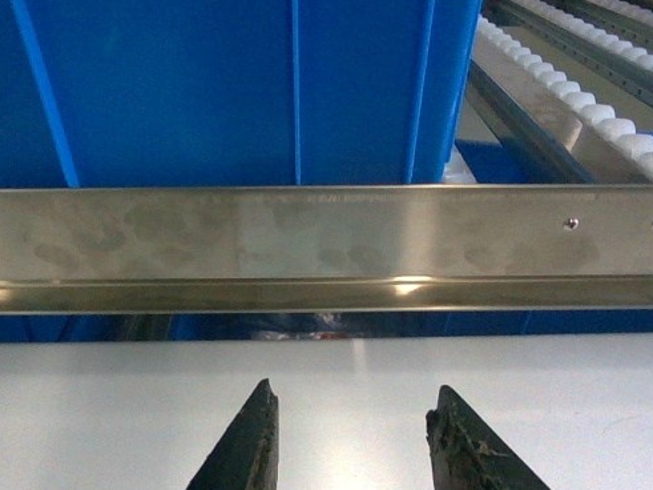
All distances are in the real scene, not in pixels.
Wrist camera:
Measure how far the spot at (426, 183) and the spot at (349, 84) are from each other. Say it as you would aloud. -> eight centimetres
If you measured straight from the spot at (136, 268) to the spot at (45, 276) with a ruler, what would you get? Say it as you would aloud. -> six centimetres
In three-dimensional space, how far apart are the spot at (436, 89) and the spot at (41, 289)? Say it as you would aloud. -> twenty-eight centimetres
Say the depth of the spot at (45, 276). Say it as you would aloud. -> thirty-three centimetres
